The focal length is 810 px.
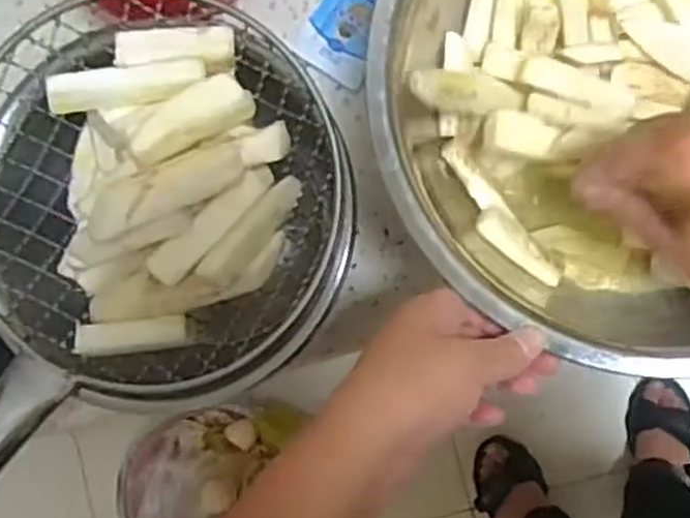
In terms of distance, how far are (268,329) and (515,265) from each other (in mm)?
150

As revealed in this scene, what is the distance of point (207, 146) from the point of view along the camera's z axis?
437 millimetres

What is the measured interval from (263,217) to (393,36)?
0.386ft

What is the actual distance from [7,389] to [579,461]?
96.5 centimetres

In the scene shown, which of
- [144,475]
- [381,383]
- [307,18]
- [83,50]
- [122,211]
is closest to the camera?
[381,383]

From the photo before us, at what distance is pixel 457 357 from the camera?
1.110ft

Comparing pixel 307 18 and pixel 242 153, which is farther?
pixel 307 18

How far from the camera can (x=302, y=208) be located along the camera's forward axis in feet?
1.532

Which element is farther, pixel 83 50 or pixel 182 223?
pixel 83 50

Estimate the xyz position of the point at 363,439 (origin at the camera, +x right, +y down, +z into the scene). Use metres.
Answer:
(0.009, 0.072, 0.320)

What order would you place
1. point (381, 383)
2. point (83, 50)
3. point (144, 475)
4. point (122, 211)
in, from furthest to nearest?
point (144, 475), point (83, 50), point (122, 211), point (381, 383)

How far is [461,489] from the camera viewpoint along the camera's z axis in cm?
124.1

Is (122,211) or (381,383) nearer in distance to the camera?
(381,383)

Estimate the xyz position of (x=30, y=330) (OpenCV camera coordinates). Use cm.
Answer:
(-17.0, 4.0, 47.8)

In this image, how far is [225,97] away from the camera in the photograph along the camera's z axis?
1.392ft

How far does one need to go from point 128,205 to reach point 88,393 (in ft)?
0.381

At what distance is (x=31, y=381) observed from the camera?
458 millimetres

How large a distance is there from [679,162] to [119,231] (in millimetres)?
265

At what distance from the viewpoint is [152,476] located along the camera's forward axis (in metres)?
1.070

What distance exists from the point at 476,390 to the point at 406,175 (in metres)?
0.121

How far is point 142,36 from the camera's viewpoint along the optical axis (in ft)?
1.441

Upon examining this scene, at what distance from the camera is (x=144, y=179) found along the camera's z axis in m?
0.417

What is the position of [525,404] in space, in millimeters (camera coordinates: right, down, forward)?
(293, 236, 1271)
